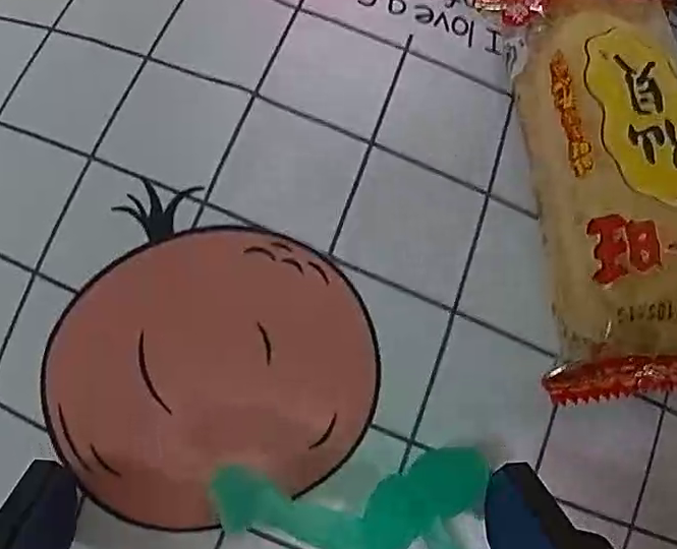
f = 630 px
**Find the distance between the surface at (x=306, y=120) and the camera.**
around 5.6 inches

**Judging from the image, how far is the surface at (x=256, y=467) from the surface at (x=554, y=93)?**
around 4.0 inches

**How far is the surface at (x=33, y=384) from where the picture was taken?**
around 4.7 inches

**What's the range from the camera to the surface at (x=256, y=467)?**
around 4.7 inches

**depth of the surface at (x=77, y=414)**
around 4.7 inches

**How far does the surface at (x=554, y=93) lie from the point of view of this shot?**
around 5.1 inches

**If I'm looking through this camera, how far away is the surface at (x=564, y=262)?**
around 4.9 inches

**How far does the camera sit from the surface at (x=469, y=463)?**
around 4.9 inches

